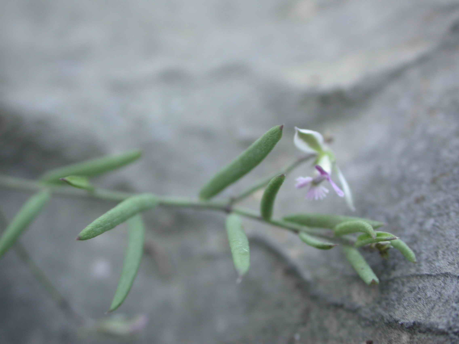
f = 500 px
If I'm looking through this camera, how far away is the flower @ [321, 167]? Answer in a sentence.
The estimated depth of the flower @ [321, 167] from the camera is 54mm.

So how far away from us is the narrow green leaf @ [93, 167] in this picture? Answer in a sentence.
Relative to the camera, the narrow green leaf @ [93, 167] sits at a depth of 65mm.

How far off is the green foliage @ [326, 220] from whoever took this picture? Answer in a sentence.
From the look of it, the green foliage @ [326, 220] is 56mm from the camera.

